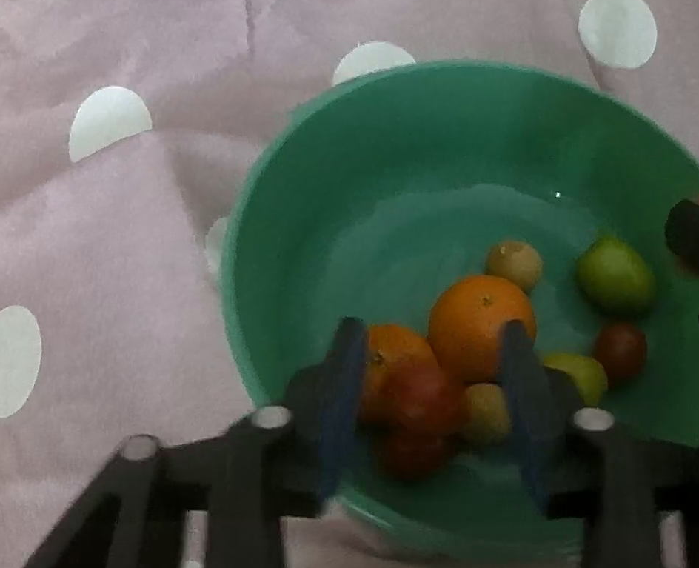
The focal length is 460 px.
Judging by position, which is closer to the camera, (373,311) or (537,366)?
(537,366)

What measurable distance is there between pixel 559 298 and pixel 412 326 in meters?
0.08

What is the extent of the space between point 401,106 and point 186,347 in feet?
0.49

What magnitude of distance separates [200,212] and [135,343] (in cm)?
7.6

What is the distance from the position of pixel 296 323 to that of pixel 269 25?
0.22m

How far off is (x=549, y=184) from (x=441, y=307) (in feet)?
0.34

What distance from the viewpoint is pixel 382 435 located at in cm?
17.6

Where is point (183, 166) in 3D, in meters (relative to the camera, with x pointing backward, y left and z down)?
(-0.233, 0.093, -0.061)

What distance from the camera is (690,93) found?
9.80 inches

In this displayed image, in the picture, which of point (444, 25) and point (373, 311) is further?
point (444, 25)

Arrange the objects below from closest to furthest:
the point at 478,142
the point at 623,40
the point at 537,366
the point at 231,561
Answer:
the point at 231,561, the point at 537,366, the point at 478,142, the point at 623,40

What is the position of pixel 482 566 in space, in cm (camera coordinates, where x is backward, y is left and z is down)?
(-12.8, -3.9, 9.8)

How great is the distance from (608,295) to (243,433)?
180mm

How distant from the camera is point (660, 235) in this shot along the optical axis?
0.18 meters

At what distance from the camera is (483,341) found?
16.8 centimetres

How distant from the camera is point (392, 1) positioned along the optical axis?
0.30 m

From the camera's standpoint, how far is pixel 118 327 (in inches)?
8.69

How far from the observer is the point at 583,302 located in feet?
0.68

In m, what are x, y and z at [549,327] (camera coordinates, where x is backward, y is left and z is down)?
(-0.207, -0.097, 0.023)

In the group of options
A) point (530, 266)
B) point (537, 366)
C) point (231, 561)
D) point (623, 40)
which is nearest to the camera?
point (231, 561)

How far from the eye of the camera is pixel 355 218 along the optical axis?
0.735ft

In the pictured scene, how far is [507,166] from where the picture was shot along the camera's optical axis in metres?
0.23

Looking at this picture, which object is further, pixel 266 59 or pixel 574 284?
pixel 266 59
